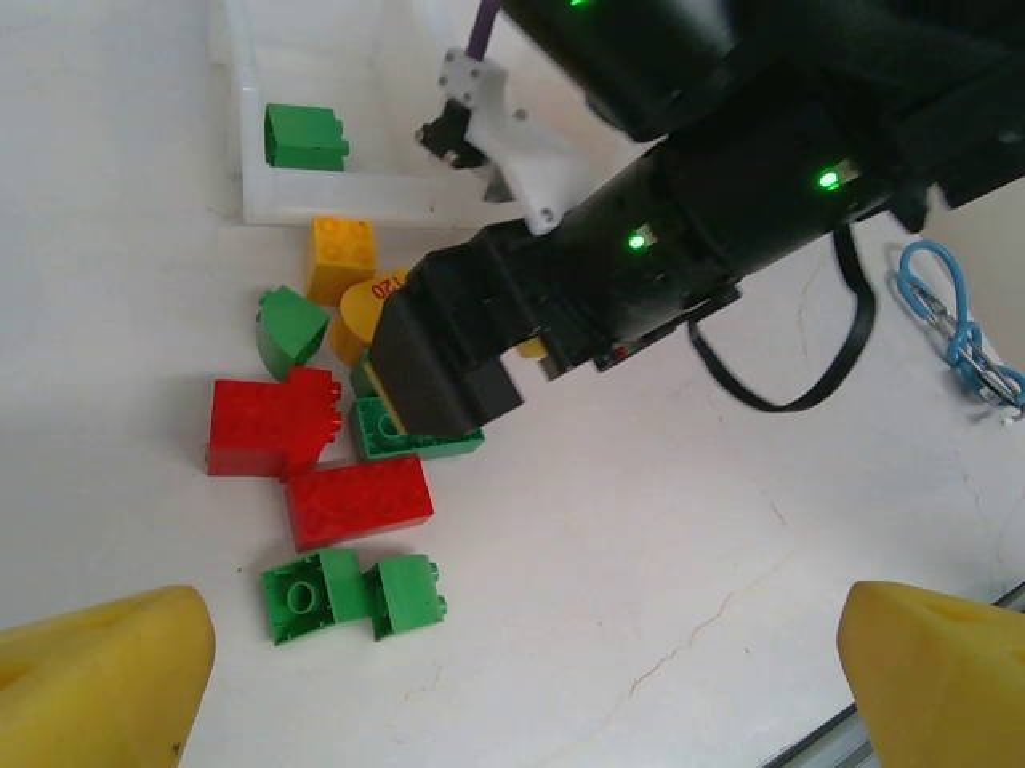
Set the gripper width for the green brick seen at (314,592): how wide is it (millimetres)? 40 millimetres
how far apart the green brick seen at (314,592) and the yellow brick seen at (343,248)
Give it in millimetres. 171 millimetres
